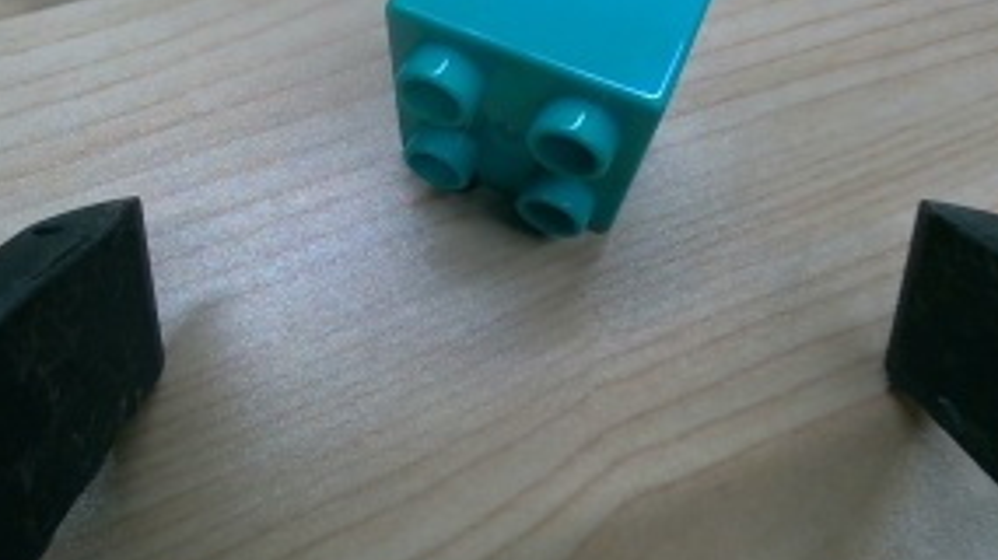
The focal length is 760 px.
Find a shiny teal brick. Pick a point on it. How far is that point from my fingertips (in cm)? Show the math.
Where the fingertips would meet: pixel (513, 236), depth ≈ 11.4 cm
Shiny teal brick: pixel (544, 22), depth ≈ 8.2 cm
Forward = object depth − fingertip depth = 8.2 − 11.4 = -3.2 cm
Right of the fingertips ≈ 0.1 cm
Down from the fingertips ≈ -2.5 cm
Total distance = √(forward² + right² + down²) = √((-3.2)² + 0.1² + (-2.5)²) = 4.1 cm
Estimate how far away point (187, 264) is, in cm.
10.3
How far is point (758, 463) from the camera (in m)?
0.09
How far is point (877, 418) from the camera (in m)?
0.09
